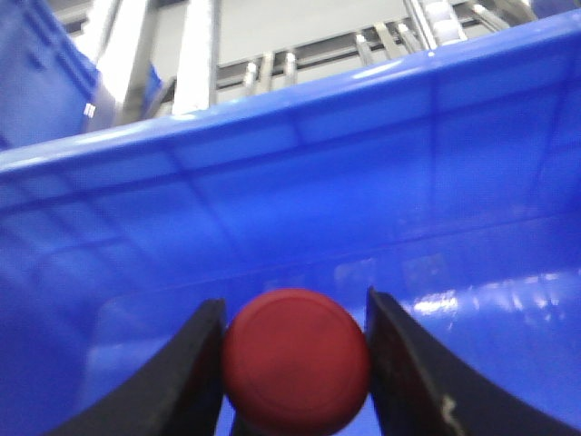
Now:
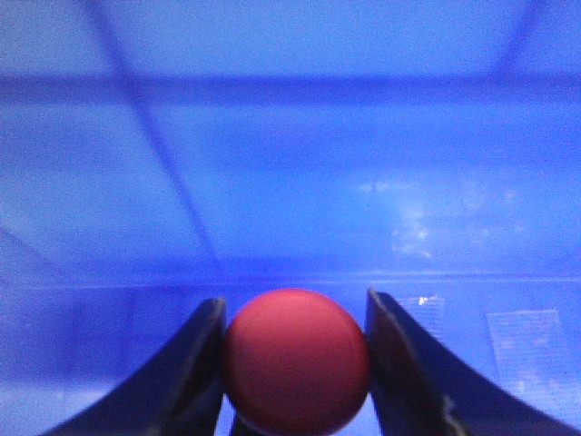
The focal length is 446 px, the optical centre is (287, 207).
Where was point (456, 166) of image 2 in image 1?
[323, 187]
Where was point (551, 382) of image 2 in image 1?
[440, 300]
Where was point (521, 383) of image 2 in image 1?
[421, 303]
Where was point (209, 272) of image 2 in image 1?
[239, 269]
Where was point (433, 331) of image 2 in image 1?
[369, 283]
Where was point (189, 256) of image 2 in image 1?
[225, 260]
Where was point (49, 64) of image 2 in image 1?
[151, 179]
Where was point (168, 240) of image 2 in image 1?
[212, 251]
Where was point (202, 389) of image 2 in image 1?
on the gripper
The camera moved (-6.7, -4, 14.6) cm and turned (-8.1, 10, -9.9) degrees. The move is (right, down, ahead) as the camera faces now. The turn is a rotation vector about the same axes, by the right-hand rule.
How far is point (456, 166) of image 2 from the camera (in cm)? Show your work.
In image 1: (323, 187)
Lens distortion: small
With the camera's turn undone = (323, 187) rotated by (8.1, -10, 9.9) degrees = (254, 123)
Parallax in x = 254 - 456 = -202 px
Pixels from centre = 254 - 287 = -33 px
Depth = (focal length * move right - pixels from centre * move ahead) / parallax = (446 * (-6.7) - (-33) * 14.6) / (-202) = (-2988.2 - (-481.8)) / (-202) = -2506.4 / (-202) = 12.4 cm
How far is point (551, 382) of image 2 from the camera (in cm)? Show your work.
In image 1: (440, 300)
Lens distortion: small
With the camera's turn undone = (440, 300) rotated by (8.1, -10, 9.9) degrees = (343, 250)
Parallax in x = 343 - 551 = -208 px
Pixels from centre = 343 - 287 = 56 px
Depth = (focal length * move right - pixels from centre * move ahead) / parallax = (446 * (-6.7) - 56 * 14.6) / (-208) = (-2988.2 - 817.6) / (-208) = -3805.8 / (-208) = 18.3 cm
